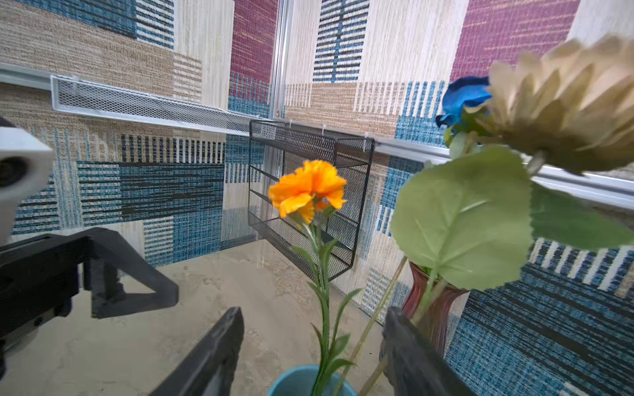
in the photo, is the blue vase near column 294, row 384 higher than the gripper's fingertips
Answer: nope
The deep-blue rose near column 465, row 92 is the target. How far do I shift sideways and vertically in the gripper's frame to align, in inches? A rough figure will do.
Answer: right: 6 in; up: 3 in
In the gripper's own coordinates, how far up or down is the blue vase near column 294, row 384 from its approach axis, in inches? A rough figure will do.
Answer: down: 4 in
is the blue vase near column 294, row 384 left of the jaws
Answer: yep
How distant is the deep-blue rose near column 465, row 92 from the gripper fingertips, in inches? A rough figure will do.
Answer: approx. 9 in
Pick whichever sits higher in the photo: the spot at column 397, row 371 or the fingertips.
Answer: the fingertips
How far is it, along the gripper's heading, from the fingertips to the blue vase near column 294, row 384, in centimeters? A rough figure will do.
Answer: approx. 3 cm
